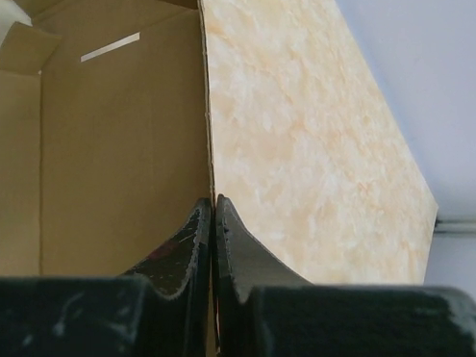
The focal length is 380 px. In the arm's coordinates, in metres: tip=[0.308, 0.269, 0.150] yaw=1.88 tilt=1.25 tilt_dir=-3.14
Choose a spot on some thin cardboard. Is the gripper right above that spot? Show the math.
Thin cardboard: at (66, 169)
Going straight down, the gripper lands at: (165, 211)
Error right in the picture ≈ -0.021 m
Error up in the picture ≈ 0.028 m
Picture right, in the arm's axes = (cos(yaw), sin(yaw)) = (cos(1.88), sin(1.88)) = (-0.304, 0.953)
Picture up, in the arm's axes = (-sin(yaw), cos(yaw)) = (-0.953, -0.304)
Move = error right × picture right + error up × picture up = -0.021 × (-0.304, 0.953) + 0.028 × (-0.953, -0.304) = (-0.020, -0.029) m
Target = tip + move = (0.308, 0.269) + (-0.020, -0.029) = (0.288, 0.240) m
Length of the move = √((-0.020)² + (-0.029)²) = 0.035 m
Lined up (within 0.02 m)? 0.035 ≥ 0.02, so no
